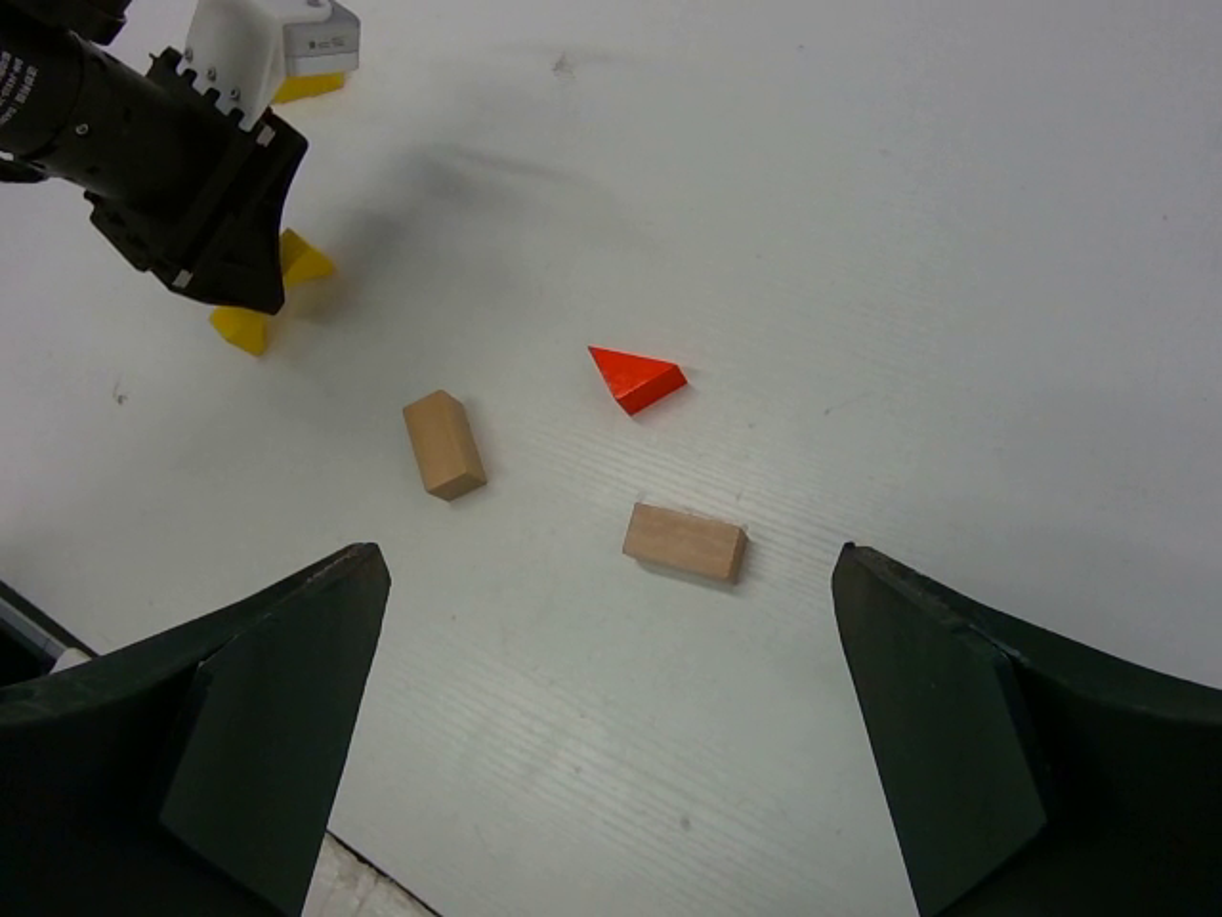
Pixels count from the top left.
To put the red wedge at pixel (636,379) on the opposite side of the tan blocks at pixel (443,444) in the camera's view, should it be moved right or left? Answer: left
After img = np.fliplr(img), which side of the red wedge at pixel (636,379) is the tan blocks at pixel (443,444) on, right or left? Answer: right
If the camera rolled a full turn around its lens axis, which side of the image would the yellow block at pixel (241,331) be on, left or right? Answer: left
